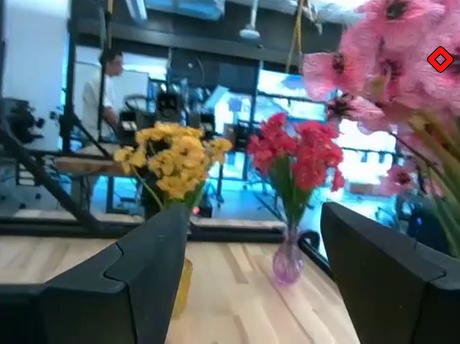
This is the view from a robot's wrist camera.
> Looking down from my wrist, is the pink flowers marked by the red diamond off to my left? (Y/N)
N.
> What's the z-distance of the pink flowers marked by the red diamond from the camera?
About 13.9 cm.
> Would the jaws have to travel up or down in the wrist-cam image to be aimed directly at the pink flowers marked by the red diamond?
Up.
